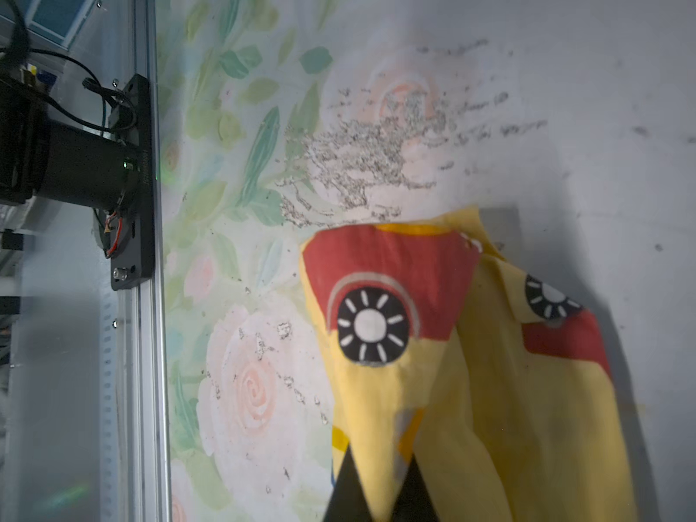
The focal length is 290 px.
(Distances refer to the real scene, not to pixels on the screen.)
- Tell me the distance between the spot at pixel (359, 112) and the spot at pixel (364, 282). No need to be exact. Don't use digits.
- thirteen centimetres
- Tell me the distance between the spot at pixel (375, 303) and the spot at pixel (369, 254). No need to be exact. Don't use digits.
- one centimetre
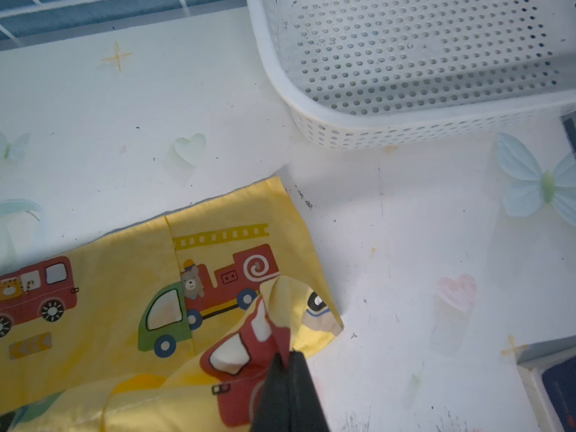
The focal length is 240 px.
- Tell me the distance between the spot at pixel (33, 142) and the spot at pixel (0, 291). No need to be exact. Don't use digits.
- fifteen centimetres
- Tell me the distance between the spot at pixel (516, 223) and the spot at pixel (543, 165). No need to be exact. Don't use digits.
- seven centimetres
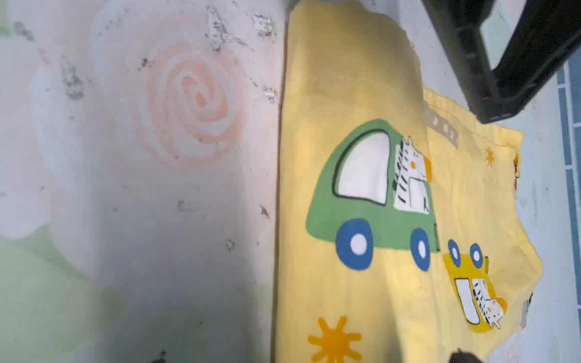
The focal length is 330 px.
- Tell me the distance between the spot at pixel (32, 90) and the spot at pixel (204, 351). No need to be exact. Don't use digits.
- nine centimetres
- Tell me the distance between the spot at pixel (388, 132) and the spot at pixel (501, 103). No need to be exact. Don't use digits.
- four centimetres
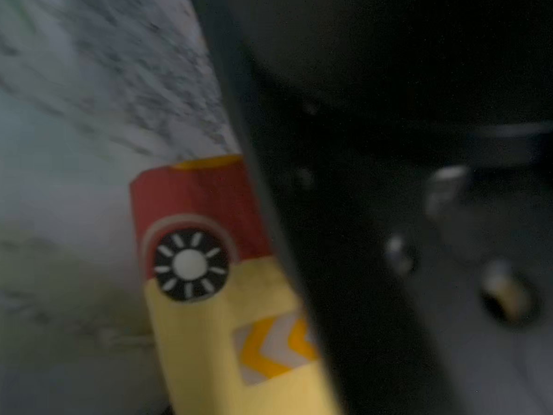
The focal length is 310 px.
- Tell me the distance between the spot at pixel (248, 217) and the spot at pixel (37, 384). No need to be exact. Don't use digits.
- six centimetres
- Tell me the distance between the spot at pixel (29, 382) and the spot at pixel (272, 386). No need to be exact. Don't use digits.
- five centimetres
